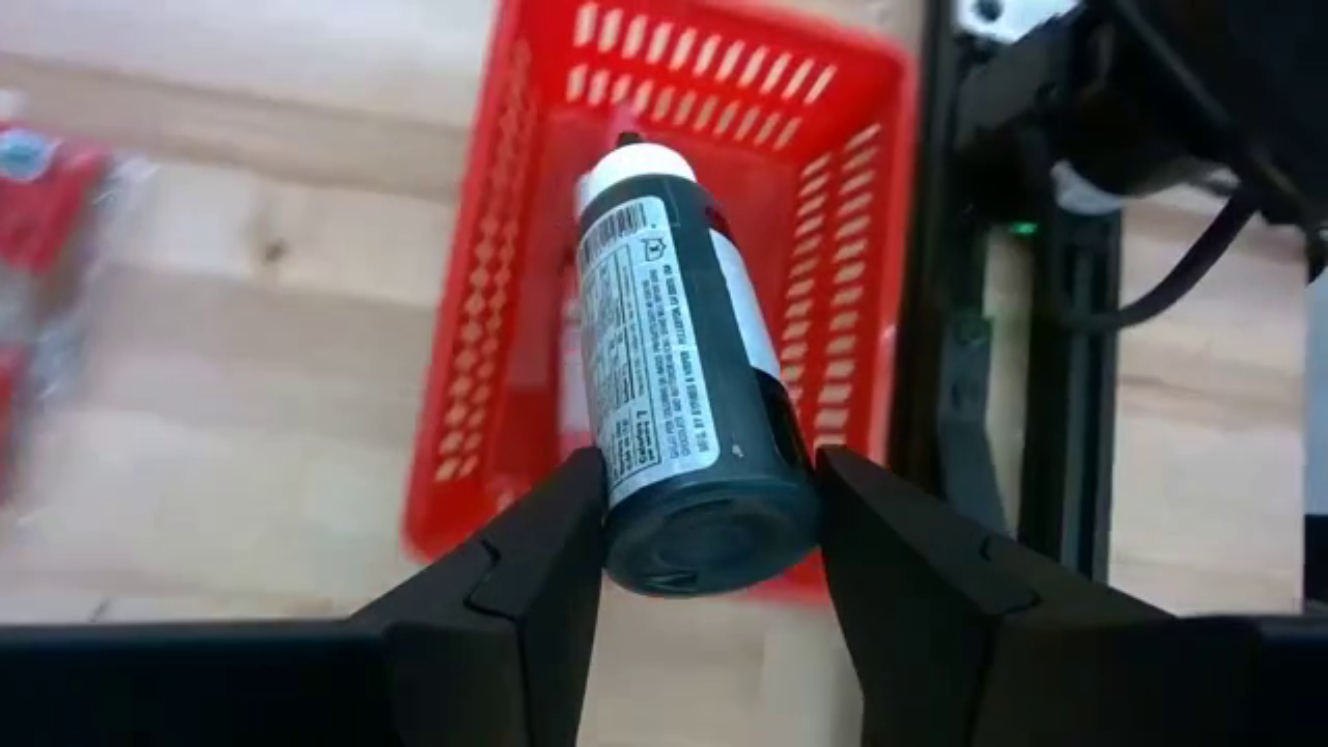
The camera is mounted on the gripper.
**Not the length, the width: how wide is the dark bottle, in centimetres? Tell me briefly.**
Maybe 3.4 centimeters.

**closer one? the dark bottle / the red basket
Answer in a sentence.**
Pretty sure it's the dark bottle.

